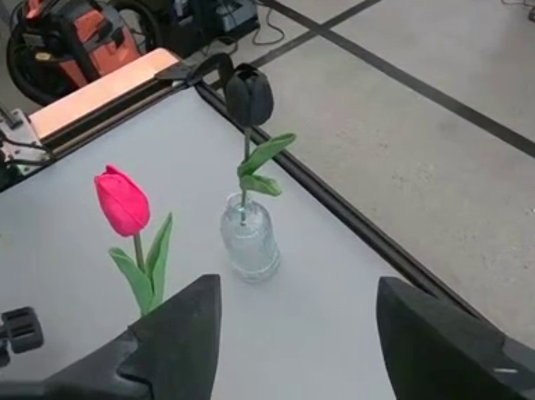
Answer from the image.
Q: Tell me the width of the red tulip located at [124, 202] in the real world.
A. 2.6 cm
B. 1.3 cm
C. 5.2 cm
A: A
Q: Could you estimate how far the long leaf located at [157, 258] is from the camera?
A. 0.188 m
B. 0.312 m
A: B
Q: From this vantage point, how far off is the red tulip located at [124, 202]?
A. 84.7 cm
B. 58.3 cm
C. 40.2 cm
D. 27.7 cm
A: D
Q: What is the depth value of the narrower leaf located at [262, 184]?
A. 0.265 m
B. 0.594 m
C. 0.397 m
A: C
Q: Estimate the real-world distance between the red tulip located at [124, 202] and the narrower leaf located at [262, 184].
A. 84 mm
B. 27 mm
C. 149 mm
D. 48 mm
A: C
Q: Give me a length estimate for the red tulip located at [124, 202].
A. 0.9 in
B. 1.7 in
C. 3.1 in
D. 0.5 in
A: B
